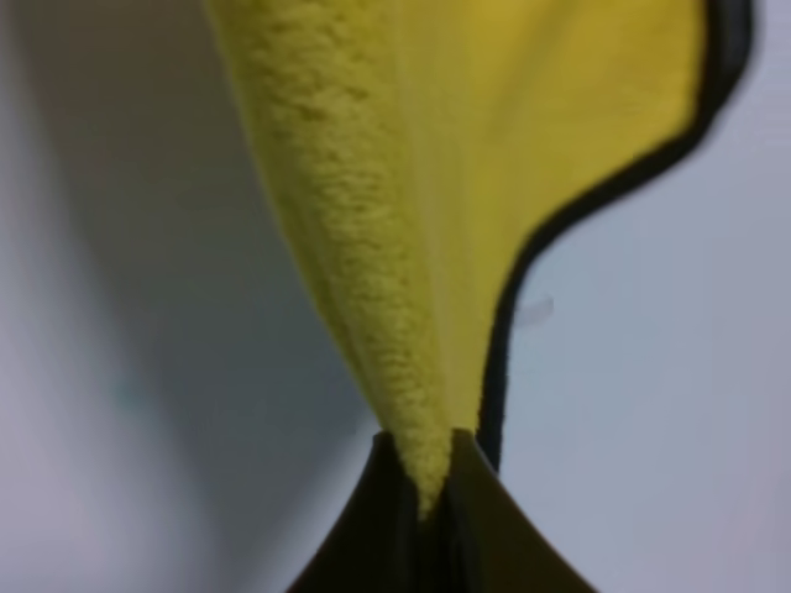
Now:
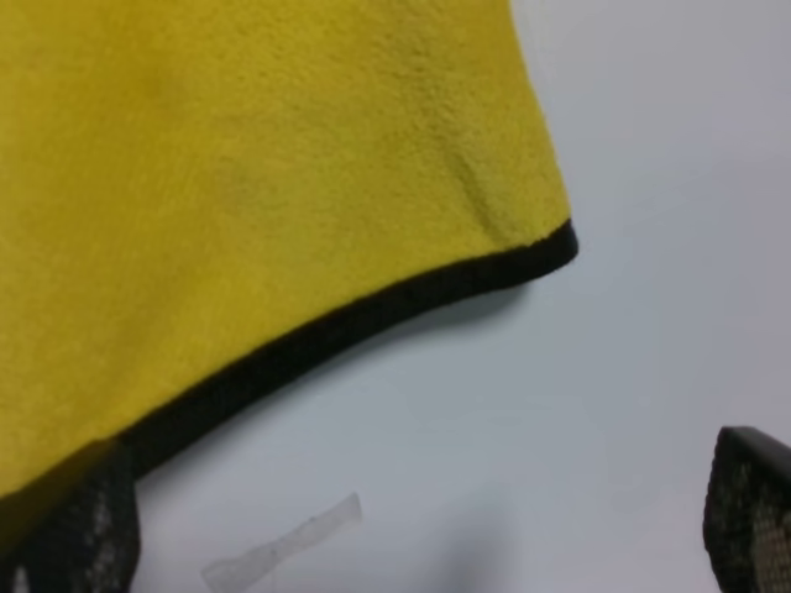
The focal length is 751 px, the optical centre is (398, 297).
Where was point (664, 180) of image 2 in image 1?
[764, 103]
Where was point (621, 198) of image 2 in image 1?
[734, 109]
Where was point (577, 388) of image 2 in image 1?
[687, 247]
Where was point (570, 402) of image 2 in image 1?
[681, 256]
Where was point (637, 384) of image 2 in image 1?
[726, 254]
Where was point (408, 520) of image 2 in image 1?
[566, 317]
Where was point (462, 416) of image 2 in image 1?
[611, 249]
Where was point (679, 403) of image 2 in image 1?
[752, 276]
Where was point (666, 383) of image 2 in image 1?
[746, 258]
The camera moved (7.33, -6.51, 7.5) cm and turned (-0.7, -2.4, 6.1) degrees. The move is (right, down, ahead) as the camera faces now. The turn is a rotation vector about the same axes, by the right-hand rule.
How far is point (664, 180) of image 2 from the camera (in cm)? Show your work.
Match in image 1: (764, 103)
Lens distortion: small
Corrected for the turn = (764, 103) rotated by (0.7, 2.4, -6.1) degrees = (781, 48)
Disparity in y = 48 - 180 = -132 px
Pixels from centre = 48 - 297 = -249 px
Depth = (focal length * move down - pixels from centre * move ahead) / disparity = (751 * (-6.51) - (-249) * 7.5) / (-132) = (-4889.01 - (-1867.5)) / (-132) = -3021.51 / (-132) = 22.9 cm
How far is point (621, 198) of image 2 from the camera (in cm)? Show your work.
Match in image 1: (734, 109)
Lens distortion: small
Corrected for the turn = (734, 109) rotated by (0.7, 2.4, -6.1) degrees = (751, 58)
Disparity in y = 58 - 198 = -140 px
Pixels from centre = 58 - 297 = -239 px
Depth = (focal length * move down - pixels from centre * move ahead) / disparity = (751 * (-6.51) - (-239) * 7.5) / (-140) = (-4889.01 - (-1792.5)) / (-140) = -3096.51 / (-140) = 22.1 cm
